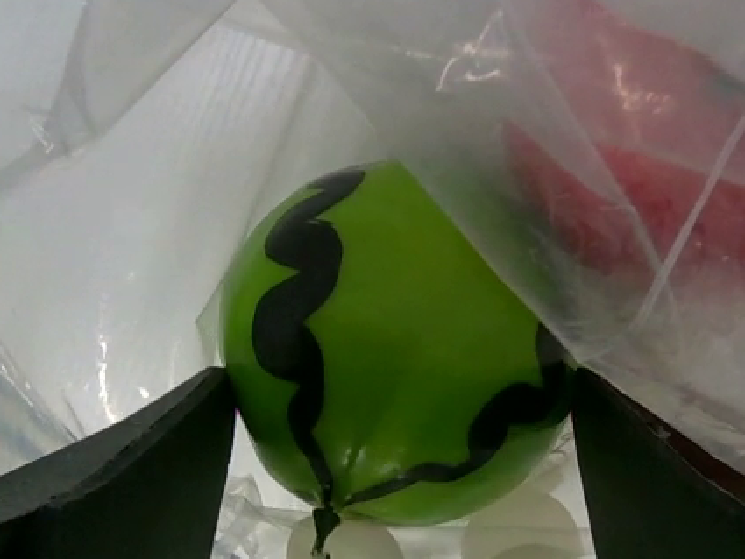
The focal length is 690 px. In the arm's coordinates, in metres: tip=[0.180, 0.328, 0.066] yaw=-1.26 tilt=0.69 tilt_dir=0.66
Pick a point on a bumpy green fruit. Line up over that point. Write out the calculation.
Bumpy green fruit: pixel (405, 388)
Where the gripper would land: (405, 381)
Gap right in the image ≈ 0.008 m
Gap up in the image ≈ 0.008 m
Image right, in the arm's axes = (cos(yaw), sin(yaw)) = (cos(-1.26), sin(-1.26)) = (0.306, -0.952)
Image up, in the arm's axes = (-sin(yaw), cos(yaw)) = (0.952, 0.306)
Move = gap right × image right + gap up × image up = 0.008 × (0.306, -0.952) + 0.008 × (0.952, 0.306) = (0.010, -0.005) m
New position = tip + move = (0.180, 0.328) + (0.010, -0.005) = (0.190, 0.323) m
Distance to move = √(0.010² + (-0.005)²) = 0.011 m
Already lined up (within 0.02 m)? 0.011 < 0.02, so yes
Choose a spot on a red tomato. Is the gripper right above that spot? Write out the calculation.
Red tomato: pixel (654, 106)
Where the gripper would land: (405, 381)
Gap right in the image ≈ 0.051 m
Gap up in the image ≈ 0.059 m
Image right, in the arm's axes = (cos(yaw), sin(yaw)) = (cos(-1.26), sin(-1.26)) = (0.306, -0.952)
Image up, in the arm's axes = (-sin(yaw), cos(yaw)) = (0.952, 0.306)
Move = gap right × image right + gap up × image up = 0.051 × (0.306, -0.952) + 0.059 × (0.952, 0.306) = (0.072, -0.030) m
New position = tip + move = (0.180, 0.328) + (0.072, -0.030) = (0.252, 0.298) m
Distance to move = √(0.072² + (-0.030)²) = 0.078 m
Lined up (within 0.02 m)? 0.078 ≥ 0.02, so no
